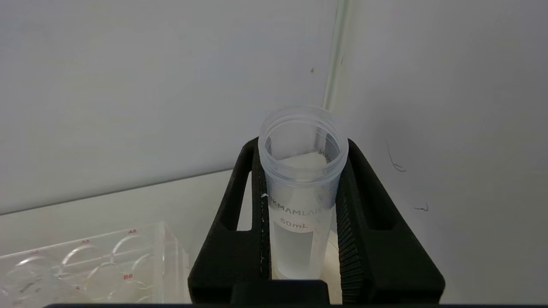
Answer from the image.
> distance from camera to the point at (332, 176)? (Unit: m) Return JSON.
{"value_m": 0.13}
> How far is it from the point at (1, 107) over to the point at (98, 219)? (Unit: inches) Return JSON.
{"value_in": 6}
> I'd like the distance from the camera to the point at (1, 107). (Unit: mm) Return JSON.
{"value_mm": 232}
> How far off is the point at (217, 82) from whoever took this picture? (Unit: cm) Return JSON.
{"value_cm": 27}
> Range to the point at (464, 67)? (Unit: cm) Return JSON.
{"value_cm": 15}
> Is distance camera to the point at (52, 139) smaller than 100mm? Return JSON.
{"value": false}
